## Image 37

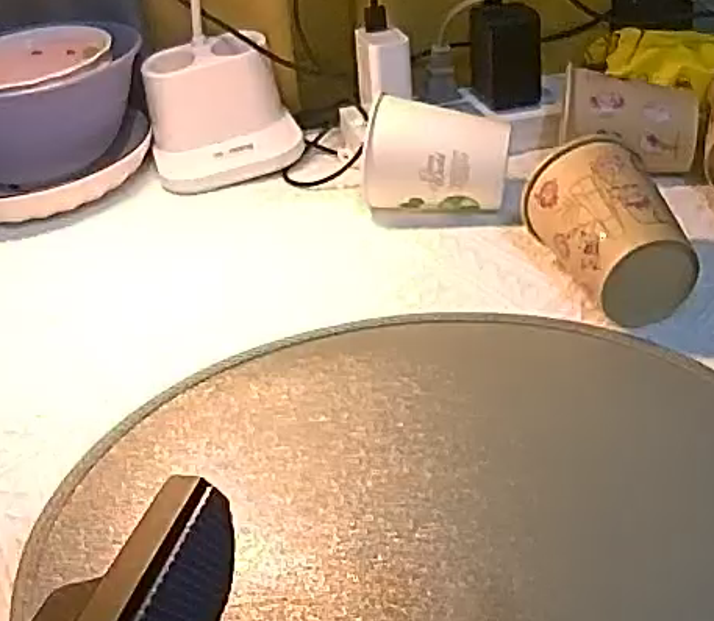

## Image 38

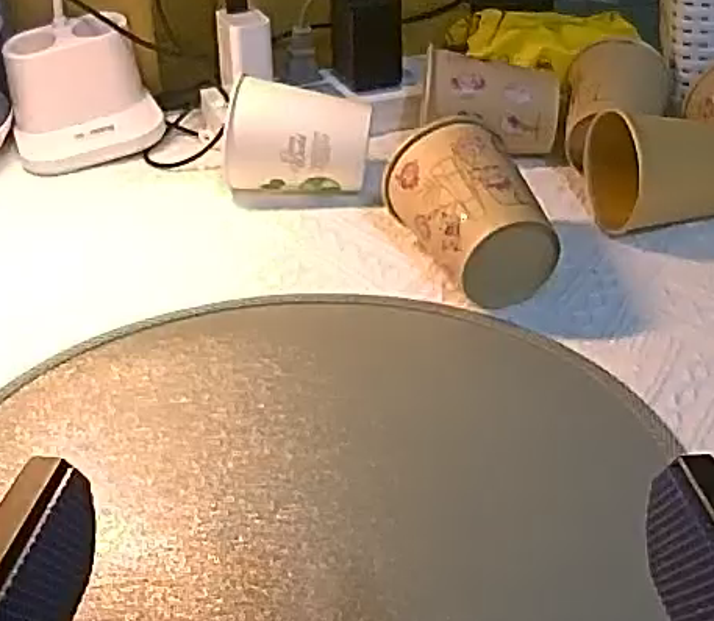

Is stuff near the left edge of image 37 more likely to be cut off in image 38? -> yes
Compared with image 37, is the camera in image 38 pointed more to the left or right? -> right
